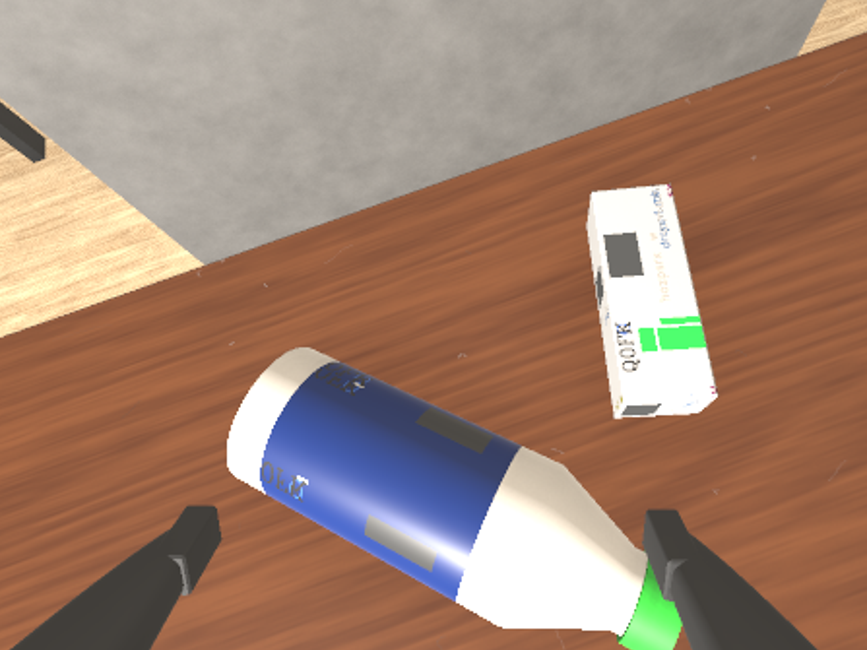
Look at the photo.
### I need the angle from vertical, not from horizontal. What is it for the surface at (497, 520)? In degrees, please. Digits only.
88

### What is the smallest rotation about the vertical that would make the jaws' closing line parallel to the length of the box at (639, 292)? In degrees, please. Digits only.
88

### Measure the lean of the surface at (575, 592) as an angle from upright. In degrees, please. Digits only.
57

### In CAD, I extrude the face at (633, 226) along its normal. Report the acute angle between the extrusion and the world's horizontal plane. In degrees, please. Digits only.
90

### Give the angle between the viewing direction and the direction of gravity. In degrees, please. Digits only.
23

